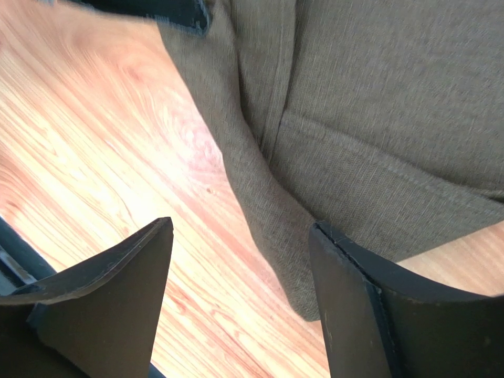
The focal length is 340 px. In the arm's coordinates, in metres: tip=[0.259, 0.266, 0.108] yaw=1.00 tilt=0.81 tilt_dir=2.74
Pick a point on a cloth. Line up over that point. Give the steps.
Cloth: at (387, 108)
Spot straight below the gripper: (258, 205)
Error right in the picture ≈ 0.081 m
Error up in the picture ≈ 0.061 m
Picture right, in the arm's axes = (cos(yaw), sin(yaw)) = (cos(1.00), sin(1.00)) = (0.540, 0.841)
Picture up, in the arm's axes = (-sin(yaw), cos(yaw)) = (-0.841, 0.540)
Move = error right × picture right + error up × picture up = 0.081 × (0.540, 0.841) + 0.061 × (-0.841, 0.540) = (-0.008, 0.101) m
Target = tip + move = (0.259, 0.266) + (-0.008, 0.101) = (0.251, 0.367) m
Length of the move = √((-0.008)² + 0.101²) = 0.101 m
Lined up to begin with (within 0.02 m)? 0.101 ≥ 0.02, so no
